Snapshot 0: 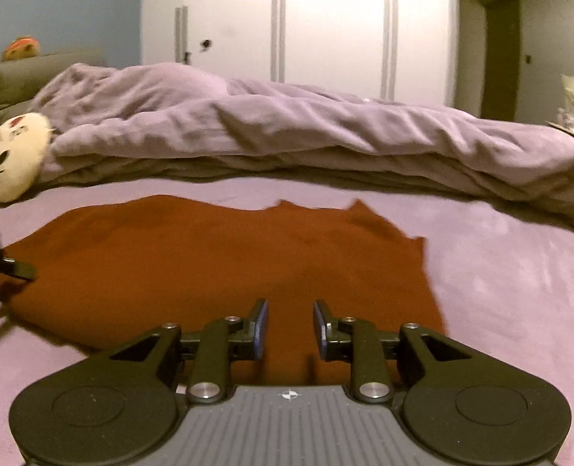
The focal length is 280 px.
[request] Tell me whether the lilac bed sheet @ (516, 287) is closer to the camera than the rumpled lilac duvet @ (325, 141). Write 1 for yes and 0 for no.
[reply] 1
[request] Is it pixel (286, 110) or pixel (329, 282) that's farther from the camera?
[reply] Pixel (286, 110)
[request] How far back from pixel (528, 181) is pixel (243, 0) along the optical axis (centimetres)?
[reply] About 121.4 cm
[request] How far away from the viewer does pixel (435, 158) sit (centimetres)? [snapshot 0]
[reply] About 43.8 cm
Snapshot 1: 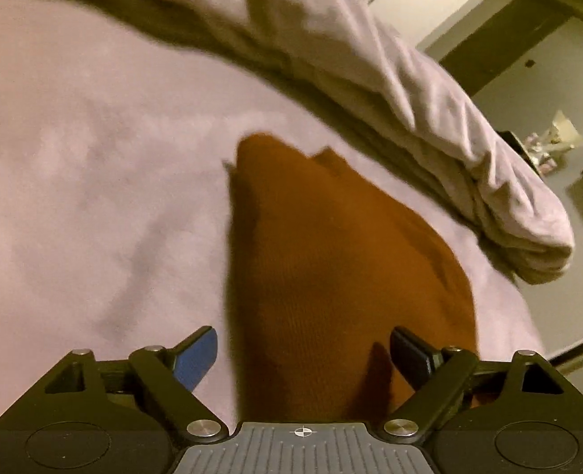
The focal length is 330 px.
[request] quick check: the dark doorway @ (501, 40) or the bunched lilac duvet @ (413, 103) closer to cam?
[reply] The bunched lilac duvet
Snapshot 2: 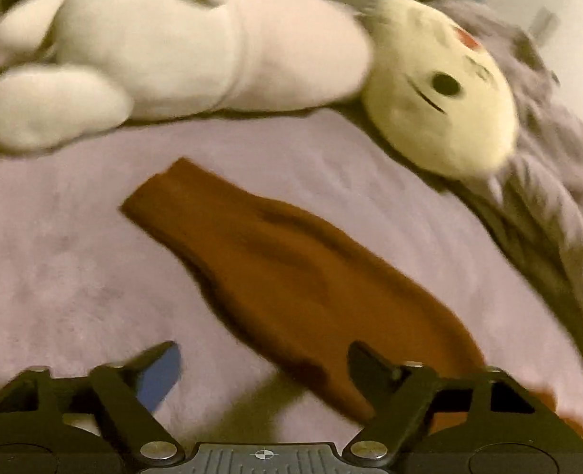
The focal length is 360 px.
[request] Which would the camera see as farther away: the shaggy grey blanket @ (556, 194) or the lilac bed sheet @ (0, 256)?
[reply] The shaggy grey blanket
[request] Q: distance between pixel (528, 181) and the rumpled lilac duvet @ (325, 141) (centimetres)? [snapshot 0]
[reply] About 37.7 cm
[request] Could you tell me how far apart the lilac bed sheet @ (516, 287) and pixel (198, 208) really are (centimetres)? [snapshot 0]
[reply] About 39.0 cm
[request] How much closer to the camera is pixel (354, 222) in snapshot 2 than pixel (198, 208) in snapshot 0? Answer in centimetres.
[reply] 6.2 cm
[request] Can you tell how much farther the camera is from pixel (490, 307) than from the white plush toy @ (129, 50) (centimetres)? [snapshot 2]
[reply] About 14.8 cm
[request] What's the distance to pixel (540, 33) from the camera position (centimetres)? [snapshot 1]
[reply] About 197.8 cm
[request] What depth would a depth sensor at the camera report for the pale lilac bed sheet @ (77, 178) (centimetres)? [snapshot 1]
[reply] About 15.4 cm
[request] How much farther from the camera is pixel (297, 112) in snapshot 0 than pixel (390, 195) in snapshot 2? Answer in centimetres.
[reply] 12.2 cm
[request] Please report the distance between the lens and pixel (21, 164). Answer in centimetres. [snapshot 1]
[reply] About 13.4 cm
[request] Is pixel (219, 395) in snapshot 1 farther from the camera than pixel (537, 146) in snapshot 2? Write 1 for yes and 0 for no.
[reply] 0
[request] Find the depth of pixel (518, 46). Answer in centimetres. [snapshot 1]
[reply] About 219.3 cm
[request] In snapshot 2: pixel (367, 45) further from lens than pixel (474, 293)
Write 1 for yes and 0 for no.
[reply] 1
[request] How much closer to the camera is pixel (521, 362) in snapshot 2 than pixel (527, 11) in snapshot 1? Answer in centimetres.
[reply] 178.2 cm
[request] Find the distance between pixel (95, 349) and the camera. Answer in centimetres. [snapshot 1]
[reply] About 12.0 cm
